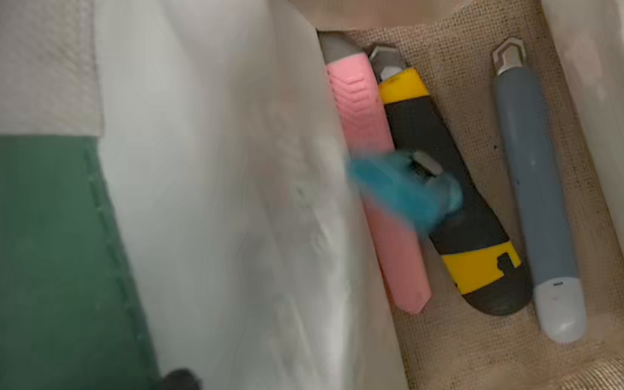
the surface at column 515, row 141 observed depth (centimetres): 28
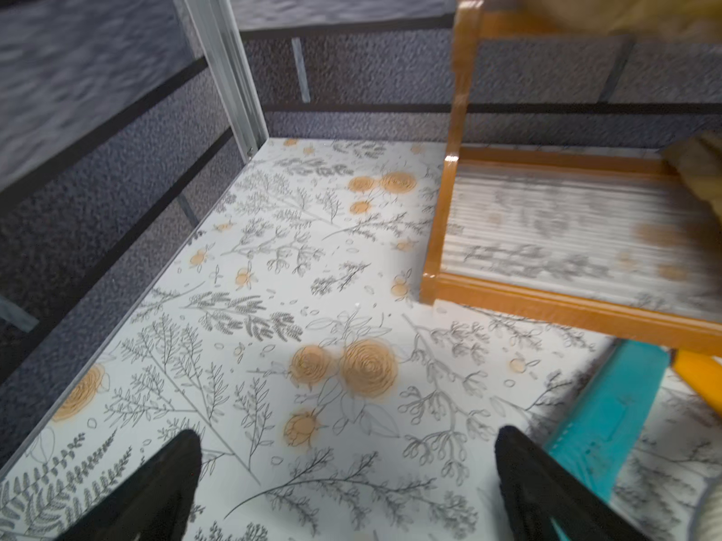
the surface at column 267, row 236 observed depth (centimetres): 30
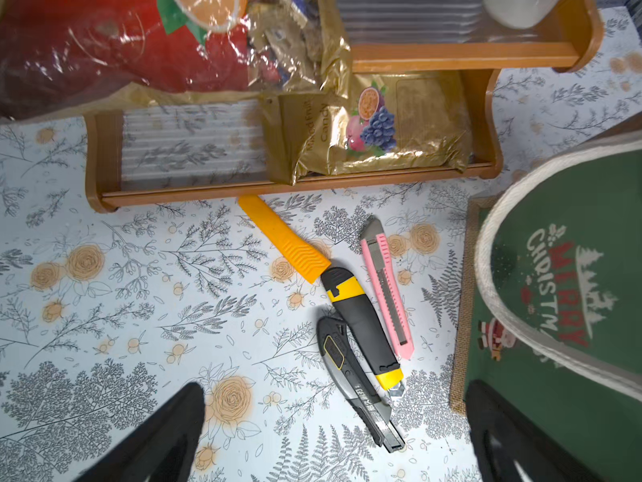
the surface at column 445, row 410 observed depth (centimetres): 31
